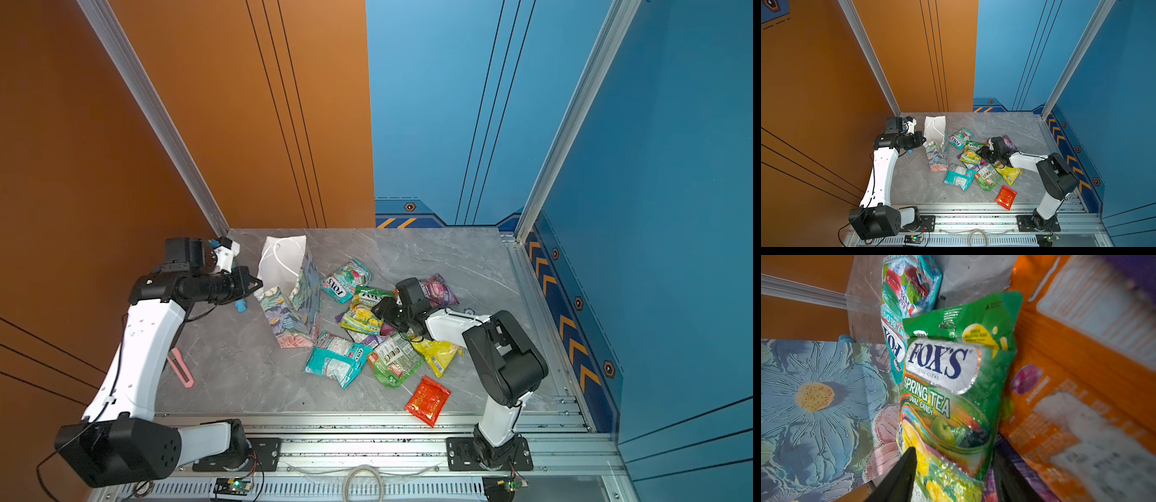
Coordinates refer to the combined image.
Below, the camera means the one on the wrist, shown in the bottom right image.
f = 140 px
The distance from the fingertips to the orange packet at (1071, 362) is 83 mm.
